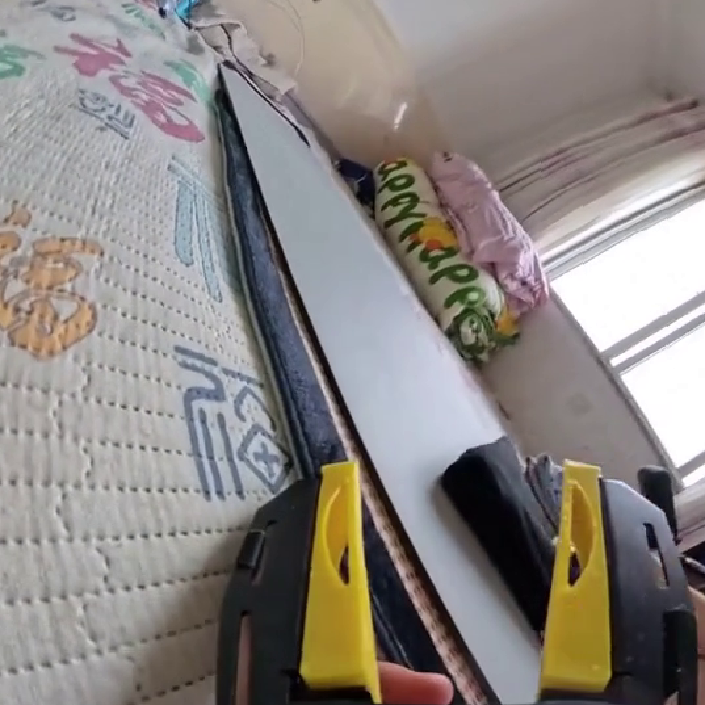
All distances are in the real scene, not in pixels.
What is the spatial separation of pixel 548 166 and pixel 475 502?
2693mm

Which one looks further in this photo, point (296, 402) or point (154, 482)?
point (296, 402)

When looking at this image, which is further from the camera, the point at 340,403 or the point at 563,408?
the point at 563,408

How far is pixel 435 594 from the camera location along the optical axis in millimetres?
181

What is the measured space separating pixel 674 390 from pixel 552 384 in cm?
83.7

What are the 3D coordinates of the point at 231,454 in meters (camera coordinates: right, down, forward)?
(-0.056, 0.043, 0.162)

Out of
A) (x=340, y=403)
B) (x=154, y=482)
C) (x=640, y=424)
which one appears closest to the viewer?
(x=154, y=482)

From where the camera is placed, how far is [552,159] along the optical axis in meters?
2.21

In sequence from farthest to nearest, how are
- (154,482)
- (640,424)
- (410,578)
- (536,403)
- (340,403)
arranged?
(536,403), (640,424), (340,403), (410,578), (154,482)

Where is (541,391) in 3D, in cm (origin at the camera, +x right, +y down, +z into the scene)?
(103.8, 18.6, 185.2)

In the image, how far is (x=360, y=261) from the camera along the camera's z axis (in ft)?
2.20

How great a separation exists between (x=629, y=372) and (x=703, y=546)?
116.3 centimetres

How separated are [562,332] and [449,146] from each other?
4.976 ft

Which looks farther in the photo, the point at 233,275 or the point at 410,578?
the point at 233,275

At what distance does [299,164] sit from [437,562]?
0.89 m

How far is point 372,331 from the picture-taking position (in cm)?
44.3

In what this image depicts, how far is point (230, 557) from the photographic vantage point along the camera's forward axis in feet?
0.41

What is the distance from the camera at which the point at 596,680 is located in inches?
1.42

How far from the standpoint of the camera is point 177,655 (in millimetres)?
82

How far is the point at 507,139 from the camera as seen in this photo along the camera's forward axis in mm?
2409

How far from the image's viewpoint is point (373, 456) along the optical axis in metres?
0.24

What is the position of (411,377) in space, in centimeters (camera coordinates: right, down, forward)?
(7.3, 3.0, 45.7)

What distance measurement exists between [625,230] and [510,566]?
281.5cm
